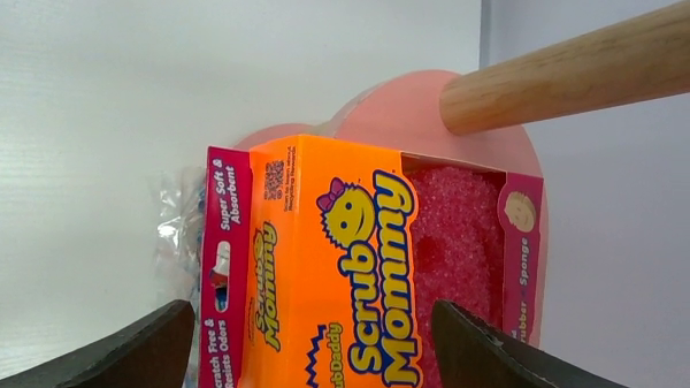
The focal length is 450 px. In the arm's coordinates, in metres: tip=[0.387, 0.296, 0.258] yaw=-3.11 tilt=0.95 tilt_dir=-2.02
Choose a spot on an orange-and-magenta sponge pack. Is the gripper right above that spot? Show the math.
Orange-and-magenta sponge pack: at (349, 235)
Going straight down, the gripper lands at: (304, 309)
Offset right in the image: about 0.017 m
Offset up in the image: about 0.024 m
Image right, in the arm's axes = (cos(yaw), sin(yaw)) = (cos(-3.11), sin(-3.11)) = (-1.000, -0.032)
Image up, in the arm's axes = (-sin(yaw), cos(yaw)) = (0.032, -1.000)
Move = offset right * image right + offset up * image up = 0.017 * (-1.000, -0.032) + 0.024 * (0.032, -1.000) = (-0.016, -0.025) m
New position = tip + move = (0.387, 0.296) + (-0.016, -0.025) = (0.371, 0.271) m
Distance to move = sqrt((-0.016)^2 + (-0.025)^2) = 0.030 m
Lined up (within 0.02 m)? 0.030 >= 0.02, so no
